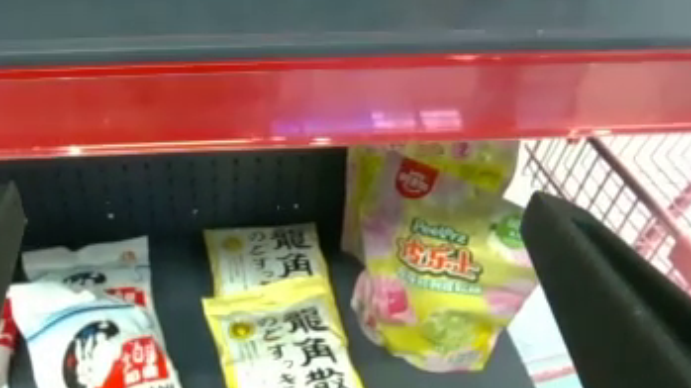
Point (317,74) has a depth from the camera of 0.29 m.
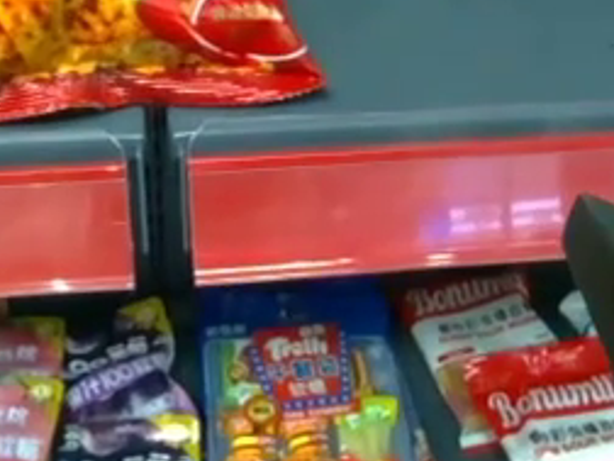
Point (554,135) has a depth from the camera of 0.26 m.
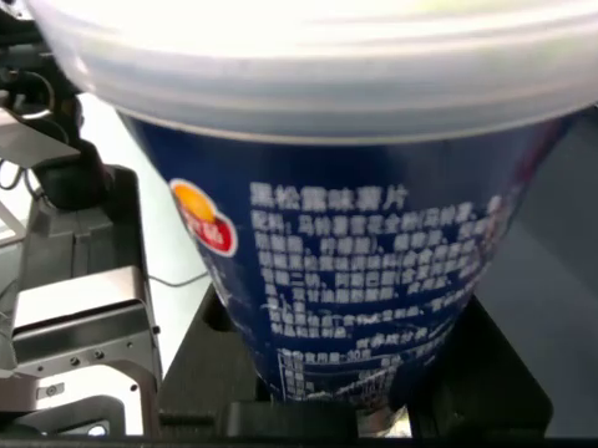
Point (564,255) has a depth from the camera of 0.32 m.
